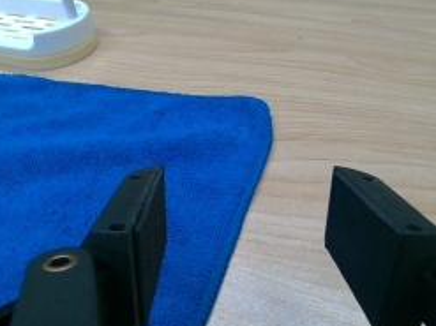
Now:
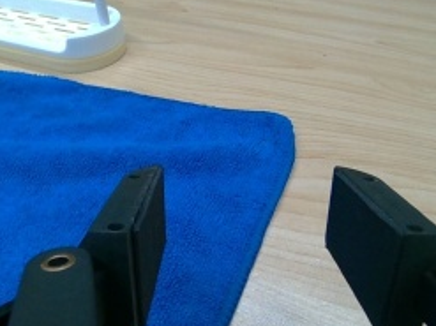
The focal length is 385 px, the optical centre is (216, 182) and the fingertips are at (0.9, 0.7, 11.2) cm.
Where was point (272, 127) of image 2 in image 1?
[248, 111]
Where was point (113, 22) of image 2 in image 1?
[81, 15]
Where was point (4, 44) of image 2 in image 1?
out of view
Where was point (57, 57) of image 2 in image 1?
[26, 55]
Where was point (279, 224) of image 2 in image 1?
[259, 208]
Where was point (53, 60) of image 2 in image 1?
[22, 59]
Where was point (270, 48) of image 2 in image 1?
[245, 33]
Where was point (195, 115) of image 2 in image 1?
[169, 104]
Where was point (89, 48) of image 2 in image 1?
[58, 43]
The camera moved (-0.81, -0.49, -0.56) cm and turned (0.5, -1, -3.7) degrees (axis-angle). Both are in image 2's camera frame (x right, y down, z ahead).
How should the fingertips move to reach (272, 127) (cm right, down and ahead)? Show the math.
Match in image 1: (248, 111)
Lens distortion: small
With the camera's turn undone = (248, 111) rotated by (-0.5, 1, 3.7) degrees = (259, 117)
Parallax in x = 259 - 272 = -13 px
Pixels from centre = 259 - 216 = 43 px
Depth = (focal length * move right - pixels from centre * move ahead) / parallax = (385 * (-0.81) - 43 * (-0.56)) / (-13) = (-311.85 - (-24.08)) / (-13) = -287.77 / (-13) = 22.1 cm
Right of the camera = (x - centre x) * depth / focal length = (272 - 216) * 22.1 / 385 = 3.2 cm
Down from the camera = (y - centre y) * depth / focal length = (127 - 182) * 22.1 / 385 = -3.2 cm
Offset = (right, down, depth) - fingertips = (3.2, -3.2, 22.1) - (0.9, 0.7, 11.2) = (2.3, -3.9, 10.9) cm
Between the fingers? no
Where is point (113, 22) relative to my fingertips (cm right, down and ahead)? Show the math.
Match in image 1: (81, 15)
Lens distortion: small
With the camera's turn undone = (81, 15) rotated by (-0.5, 1, 3.7) degrees = (100, 12)
Parallax in x = 100 - 113 = -13 px
Pixels from centre = 100 - 216 = -116 px
Depth = (focal length * move right - pixels from centre * move ahead) / parallax = (385 * (-0.81) - (-116) * (-0.56)) / (-13) = (-311.85 - 64.96) / (-13) = -376.81 / (-13) = 29.0 cm
Right of the camera: about -7.8 cm
Down from the camera: about -12.2 cm
Offset = (right, down, depth) - fingertips = (-7.8, -12.2, 29.0) - (0.9, 0.7, 11.2) = (-8.7, -12.9, 17.8) cm
Between the fingers? no
